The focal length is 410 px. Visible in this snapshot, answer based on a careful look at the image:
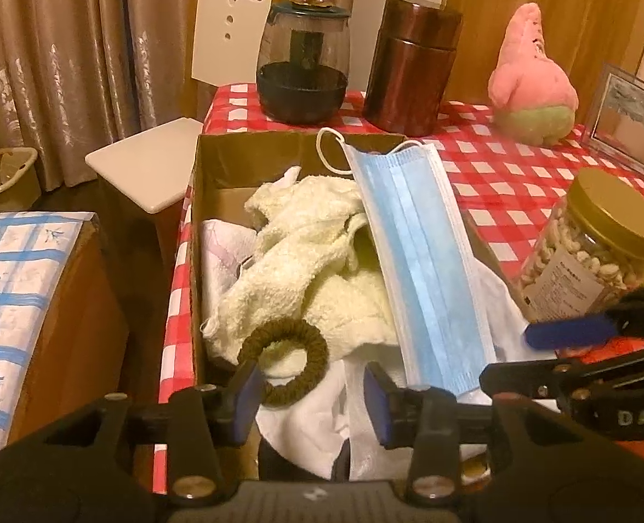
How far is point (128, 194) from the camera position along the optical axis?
0.911 meters

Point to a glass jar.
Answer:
[304, 67]

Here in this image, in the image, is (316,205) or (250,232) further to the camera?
(250,232)

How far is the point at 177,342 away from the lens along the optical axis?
0.875 ft

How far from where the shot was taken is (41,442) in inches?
2.45

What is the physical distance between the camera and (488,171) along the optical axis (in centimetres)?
50.2

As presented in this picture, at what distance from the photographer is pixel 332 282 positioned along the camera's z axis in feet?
0.790

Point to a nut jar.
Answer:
(594, 248)

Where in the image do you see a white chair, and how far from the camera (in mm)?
(161,165), 1004 mm

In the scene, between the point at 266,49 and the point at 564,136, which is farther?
the point at 564,136

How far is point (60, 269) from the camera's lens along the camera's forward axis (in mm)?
661

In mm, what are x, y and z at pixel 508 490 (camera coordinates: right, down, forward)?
(31, 37, 54)

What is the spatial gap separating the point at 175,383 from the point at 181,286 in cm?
8.6

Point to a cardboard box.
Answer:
(205, 165)

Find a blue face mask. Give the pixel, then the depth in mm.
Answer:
(416, 264), 259 mm

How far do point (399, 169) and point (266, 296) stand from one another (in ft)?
0.426

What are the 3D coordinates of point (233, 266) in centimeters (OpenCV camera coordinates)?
(-6.1, 0.3, 27.8)

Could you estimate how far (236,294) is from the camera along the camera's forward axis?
222 mm

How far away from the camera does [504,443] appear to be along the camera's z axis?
7.2 cm

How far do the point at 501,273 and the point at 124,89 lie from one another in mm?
1509

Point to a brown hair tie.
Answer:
(285, 357)

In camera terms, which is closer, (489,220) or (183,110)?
(489,220)

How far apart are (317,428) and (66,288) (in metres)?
0.680
